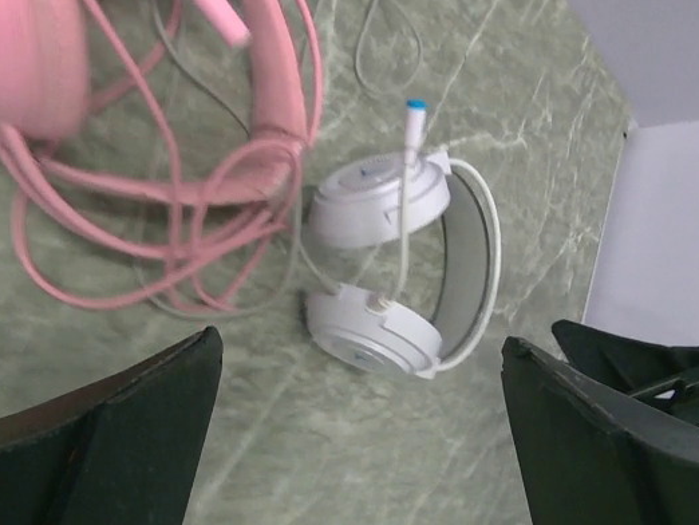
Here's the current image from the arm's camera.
If the image is split into two equal columns numbered 0 and 1 from the right, which holds the pink headphones at (x=22, y=51), column 0 or column 1? Return JSON.
Answer: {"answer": "column 1"}
After mirroring the image horizontally, which of the two has the larger x coordinate, the pink headphones at (x=22, y=51) or the white ear cup at (x=380, y=338)? Return JSON.
Answer: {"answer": "the pink headphones"}
After exchanging the positions of the pink headphones at (x=22, y=51) and the white ear cup at (x=380, y=338), would the camera see the white ear cup at (x=380, y=338) as the nearer of the two? Return JSON.
Answer: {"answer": "yes"}
